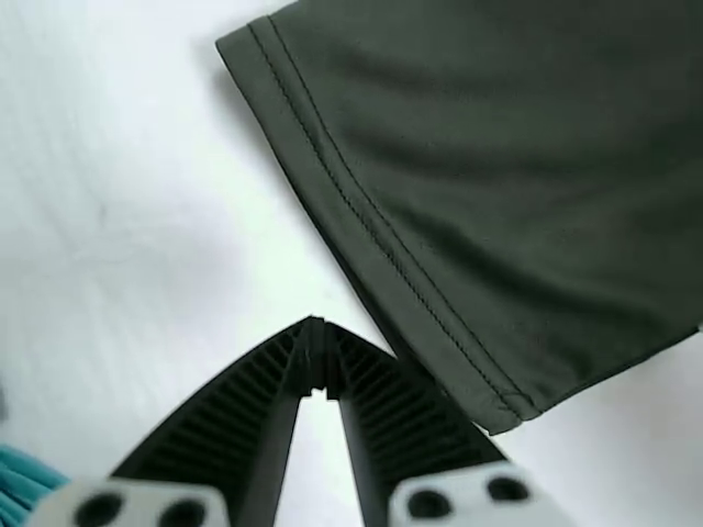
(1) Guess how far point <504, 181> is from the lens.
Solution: Maybe 0.168 m.
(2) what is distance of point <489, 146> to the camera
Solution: Roughly 0.167 m.
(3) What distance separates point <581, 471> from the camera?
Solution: Roughly 0.189 m.
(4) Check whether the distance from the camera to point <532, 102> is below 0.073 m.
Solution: No
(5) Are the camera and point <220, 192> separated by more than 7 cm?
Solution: Yes
